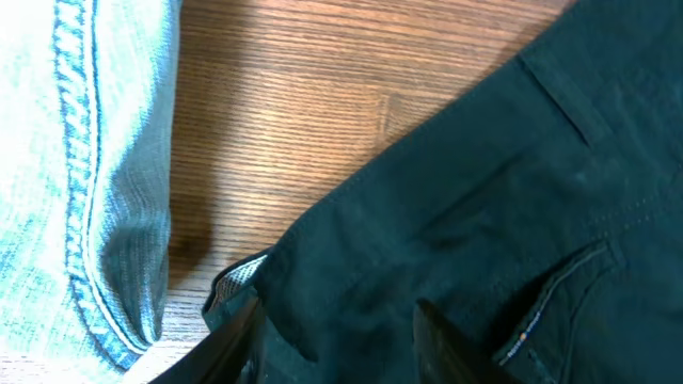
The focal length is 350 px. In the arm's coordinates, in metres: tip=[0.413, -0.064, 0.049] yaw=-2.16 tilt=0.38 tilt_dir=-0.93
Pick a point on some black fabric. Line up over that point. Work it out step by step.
Black fabric: pixel (508, 220)
Going straight down, the gripper lands at: (323, 258)
Offset right in the image ≈ 0.086 m
Offset up in the image ≈ 0.015 m
Image right, in the arm's axes = (cos(yaw), sin(yaw)) = (cos(-2.16), sin(-2.16)) = (-0.556, -0.831)
Image up, in the arm's axes = (-sin(yaw), cos(yaw)) = (0.831, -0.556)
Move = offset right × image right + offset up × image up = 0.086 × (-0.556, -0.831) + 0.015 × (0.831, -0.556) = (-0.035, -0.080) m
Goal = tip + move = (0.413, -0.064) + (-0.035, -0.080) = (0.378, -0.144) m
Distance to move = √((-0.035)² + (-0.080)²) = 0.087 m
Lined up before moving (within 0.02 m)? 0.087 ≥ 0.02, so no
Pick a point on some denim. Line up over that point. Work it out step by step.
Denim: pixel (89, 49)
Going straight down, the gripper lands at: (323, 258)
Offset right in the image ≈ -0.070 m
Offset up in the image ≈ 0.074 m
Image right, in the arm's axes = (cos(yaw), sin(yaw)) = (cos(-2.16), sin(-2.16)) = (-0.556, -0.831)
Image up, in the arm's axes = (-sin(yaw), cos(yaw)) = (0.831, -0.556)
Move = offset right × image right + offset up × image up = -0.070 × (-0.556, -0.831) + 0.074 × (0.831, -0.556) = (0.100, 0.017) m
Goal = tip + move = (0.413, -0.064) + (0.100, 0.017) = (0.513, -0.047) m
Distance to move = √(0.100² + 0.017²) = 0.101 m
Lined up before moving (within 0.02 m)? 0.101 ≥ 0.02, so no
